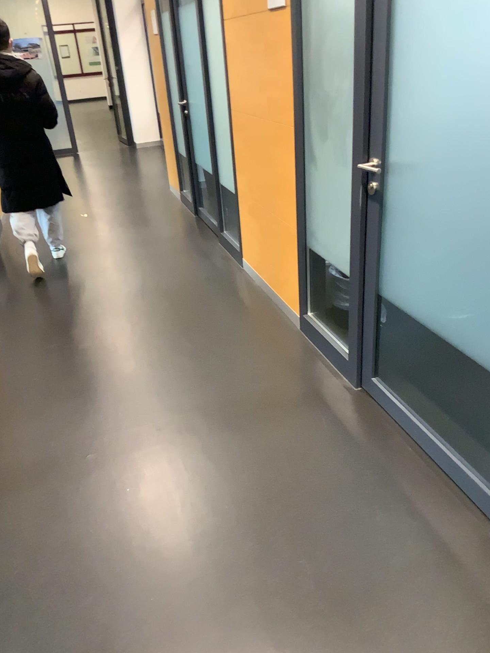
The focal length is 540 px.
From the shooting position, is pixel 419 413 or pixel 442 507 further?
pixel 419 413

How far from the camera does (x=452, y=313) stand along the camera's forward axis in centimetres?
174

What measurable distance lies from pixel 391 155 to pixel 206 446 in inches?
52.2

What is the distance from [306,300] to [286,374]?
0.51 metres

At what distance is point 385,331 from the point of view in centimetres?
294

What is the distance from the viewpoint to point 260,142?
9.99 ft

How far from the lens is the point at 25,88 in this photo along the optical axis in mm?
3658

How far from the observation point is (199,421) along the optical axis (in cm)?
238

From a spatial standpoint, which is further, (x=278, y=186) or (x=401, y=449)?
(x=278, y=186)

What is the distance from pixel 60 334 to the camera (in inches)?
127

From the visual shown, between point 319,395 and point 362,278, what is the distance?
23.2 inches

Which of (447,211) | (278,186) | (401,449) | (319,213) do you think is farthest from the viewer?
(278,186)

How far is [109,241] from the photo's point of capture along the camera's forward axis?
465 cm

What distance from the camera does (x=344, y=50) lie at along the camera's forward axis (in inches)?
80.5

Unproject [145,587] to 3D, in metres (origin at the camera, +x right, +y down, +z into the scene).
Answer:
(-0.30, 0.79, 1.66)

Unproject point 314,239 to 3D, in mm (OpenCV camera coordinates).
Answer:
(333, -419, 2610)

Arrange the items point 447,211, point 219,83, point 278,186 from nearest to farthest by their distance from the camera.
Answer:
1. point 447,211
2. point 278,186
3. point 219,83

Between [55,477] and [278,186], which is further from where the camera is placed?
[278,186]

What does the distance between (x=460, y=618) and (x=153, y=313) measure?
7.79 ft

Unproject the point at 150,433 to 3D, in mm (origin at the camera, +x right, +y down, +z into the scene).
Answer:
(-403, 458, 2322)

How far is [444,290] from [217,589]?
117 cm

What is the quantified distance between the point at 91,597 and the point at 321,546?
28.4 inches

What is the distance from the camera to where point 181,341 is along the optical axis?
303cm
